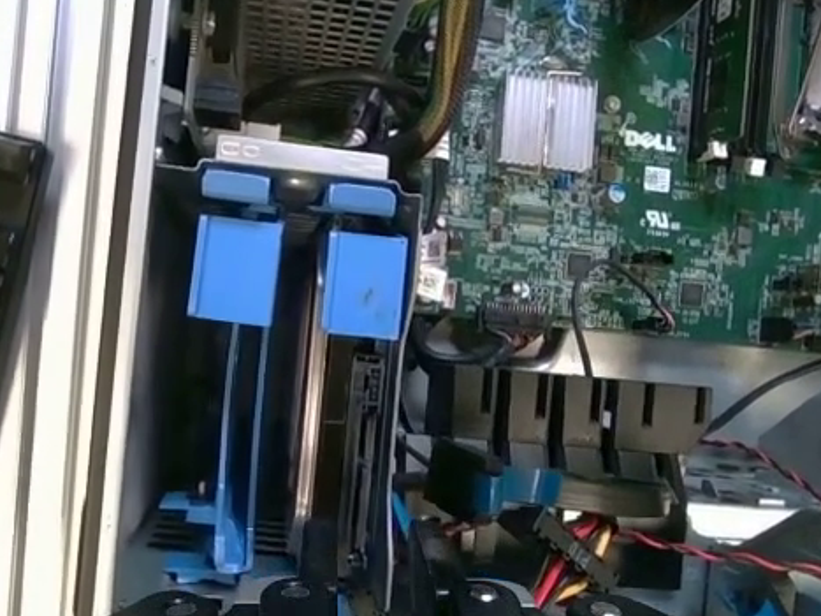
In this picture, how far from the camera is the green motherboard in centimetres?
33.8 centimeters
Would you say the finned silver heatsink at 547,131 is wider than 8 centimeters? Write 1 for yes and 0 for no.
0
